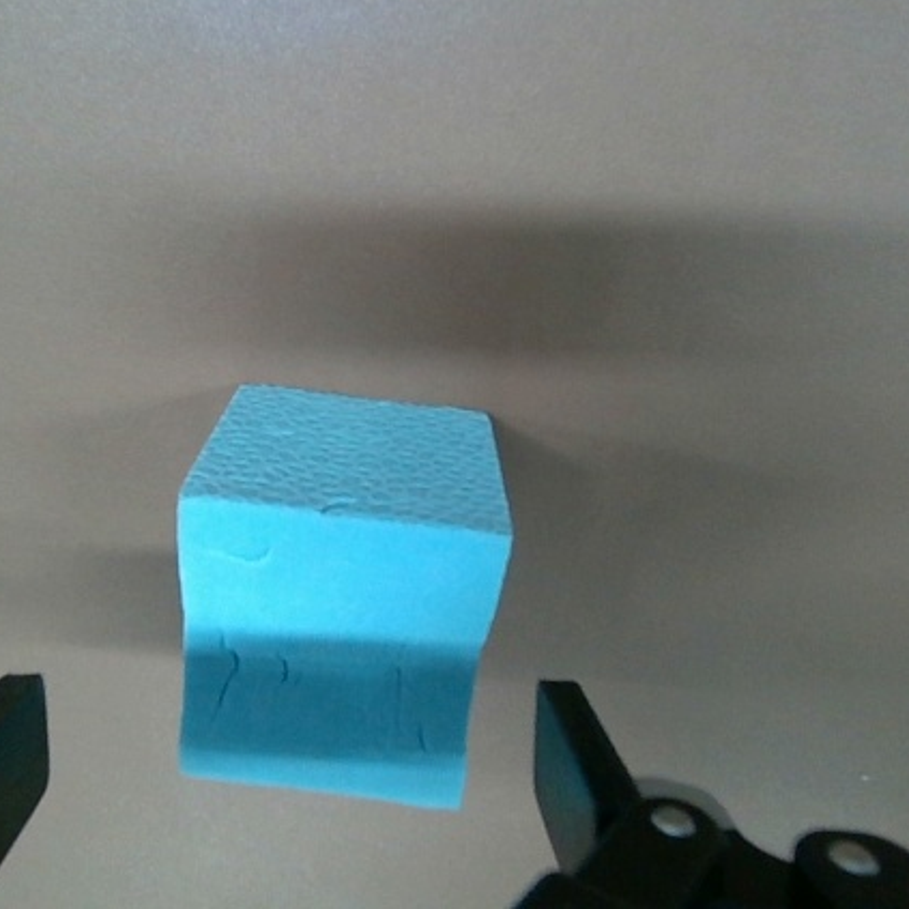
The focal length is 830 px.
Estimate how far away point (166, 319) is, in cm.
20.1
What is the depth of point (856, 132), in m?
0.177
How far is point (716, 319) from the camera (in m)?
0.192
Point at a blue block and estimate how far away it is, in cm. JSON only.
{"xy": [344, 521], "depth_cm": 15.1}
